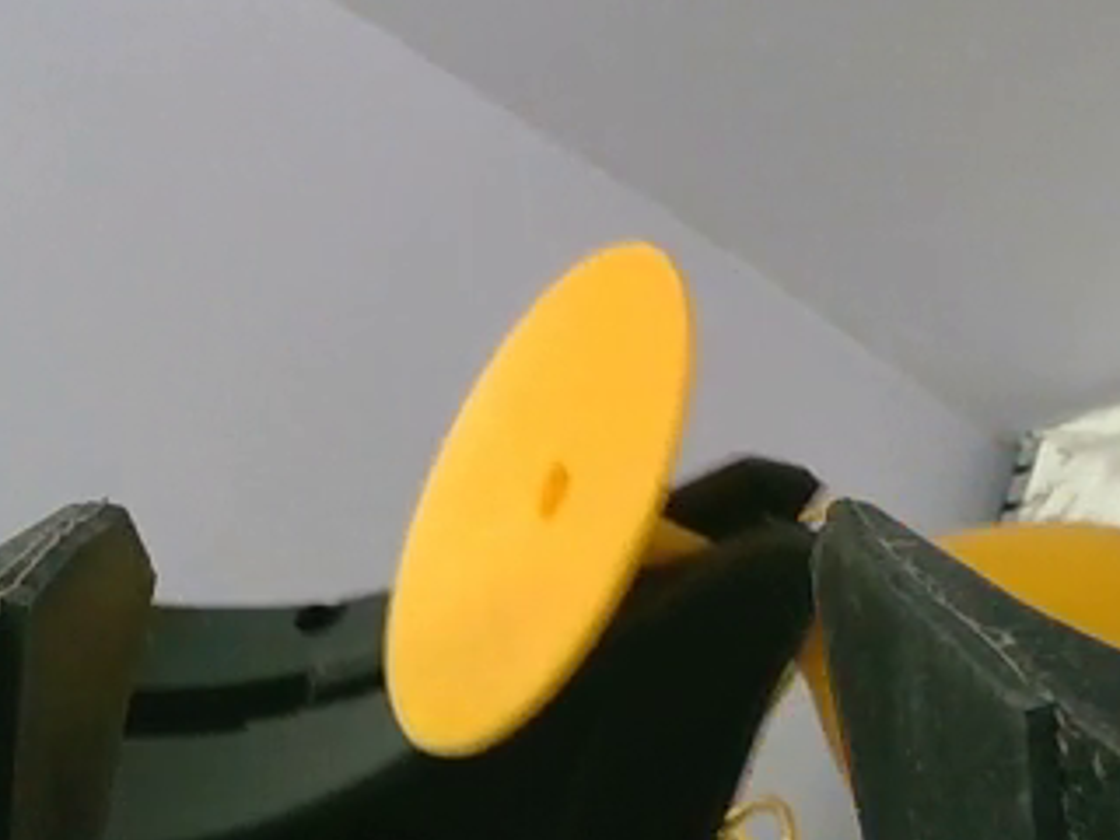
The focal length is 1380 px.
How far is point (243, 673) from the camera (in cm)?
21.5
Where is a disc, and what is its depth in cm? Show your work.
Pixel: (551, 477)
Endpoints: (437, 755), (650, 245)
Apparent size = √((650 − 437)² + (755 − 245)²) = 553 px
True size ≈ 7.4 cm
Depth = focal length × true size / apparent size = 1380 × 7.4 / 553 = 18.5 cm
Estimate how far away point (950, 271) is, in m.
0.854
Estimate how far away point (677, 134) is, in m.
0.844
